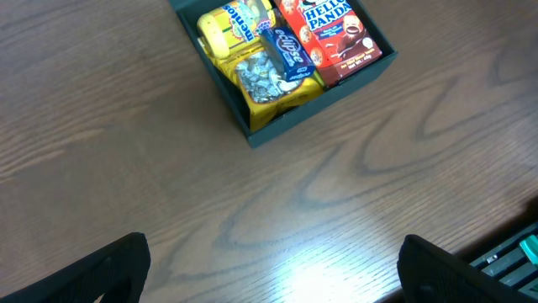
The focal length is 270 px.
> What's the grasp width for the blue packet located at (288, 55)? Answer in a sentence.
The width of the blue packet located at (288, 55) is 4.0 cm.
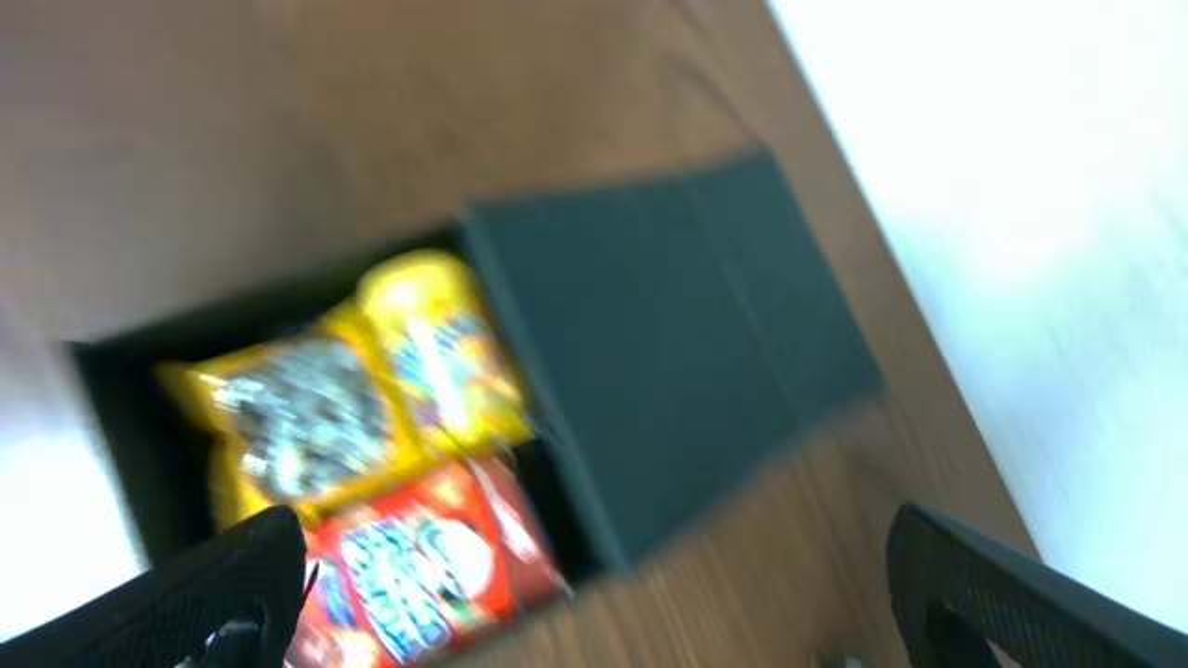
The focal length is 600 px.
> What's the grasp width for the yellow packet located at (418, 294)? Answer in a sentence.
The width of the yellow packet located at (418, 294) is 5.5 cm.
